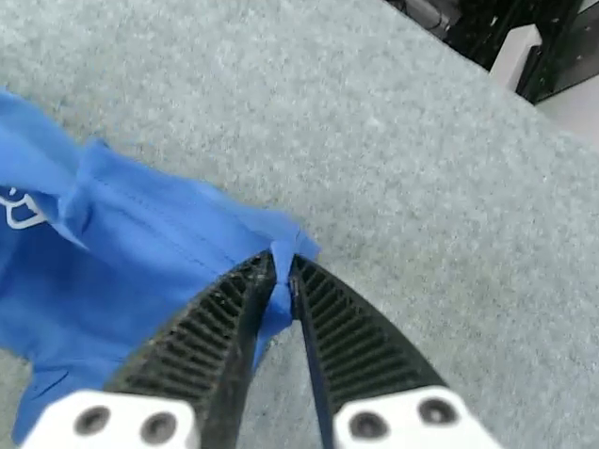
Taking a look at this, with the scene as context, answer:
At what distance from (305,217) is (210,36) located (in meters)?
0.17

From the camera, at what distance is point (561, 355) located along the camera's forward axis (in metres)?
0.39

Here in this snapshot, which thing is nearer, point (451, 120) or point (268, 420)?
point (268, 420)

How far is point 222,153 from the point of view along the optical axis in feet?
1.13

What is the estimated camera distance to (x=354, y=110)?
0.37m

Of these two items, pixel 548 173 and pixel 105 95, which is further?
pixel 548 173

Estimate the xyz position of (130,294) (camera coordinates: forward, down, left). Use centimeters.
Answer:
(29.6, 4.8, 11.7)

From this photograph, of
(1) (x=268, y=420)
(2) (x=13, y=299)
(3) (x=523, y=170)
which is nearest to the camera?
(2) (x=13, y=299)

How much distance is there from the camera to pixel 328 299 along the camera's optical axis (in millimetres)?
113

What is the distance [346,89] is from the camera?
0.37 meters

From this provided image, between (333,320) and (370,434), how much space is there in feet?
0.10

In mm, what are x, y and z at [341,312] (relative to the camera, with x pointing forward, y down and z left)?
(108, 22, -11)

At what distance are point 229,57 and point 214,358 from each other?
314 mm

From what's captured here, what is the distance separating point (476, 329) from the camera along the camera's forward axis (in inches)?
14.64

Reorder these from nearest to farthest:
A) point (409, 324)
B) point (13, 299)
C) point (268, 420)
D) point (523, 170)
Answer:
point (13, 299), point (268, 420), point (409, 324), point (523, 170)

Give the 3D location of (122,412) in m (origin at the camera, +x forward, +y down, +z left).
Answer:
(0.076, 0.033, 0.031)

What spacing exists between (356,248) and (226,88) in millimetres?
171

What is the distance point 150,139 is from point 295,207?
0.415 feet

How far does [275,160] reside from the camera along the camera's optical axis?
350 millimetres

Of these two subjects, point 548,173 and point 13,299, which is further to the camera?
point 548,173

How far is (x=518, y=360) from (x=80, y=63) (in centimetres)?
43.8

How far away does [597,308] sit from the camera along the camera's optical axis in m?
0.41

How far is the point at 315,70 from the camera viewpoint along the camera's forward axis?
370 mm
